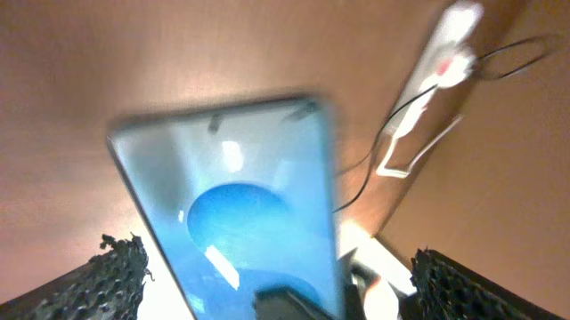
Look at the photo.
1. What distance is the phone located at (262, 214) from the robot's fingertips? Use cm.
I'd put it at 1.9cm.
